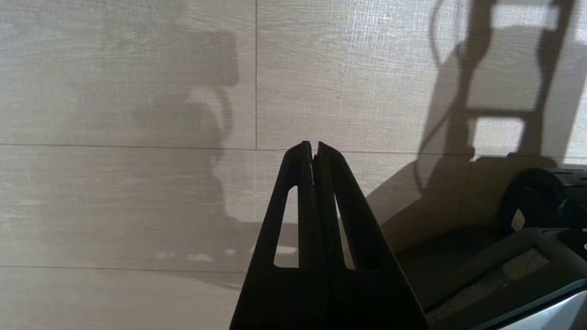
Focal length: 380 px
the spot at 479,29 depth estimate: 43.7 centimetres
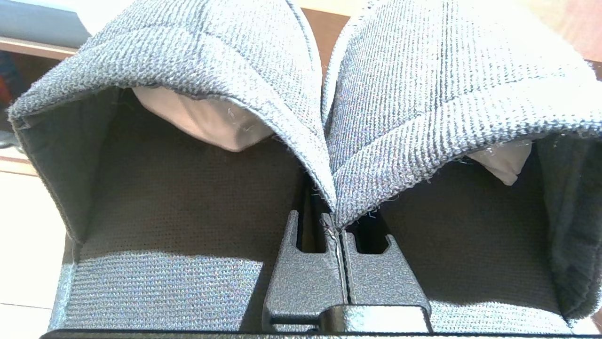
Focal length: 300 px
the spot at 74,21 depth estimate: 62.4 centimetres
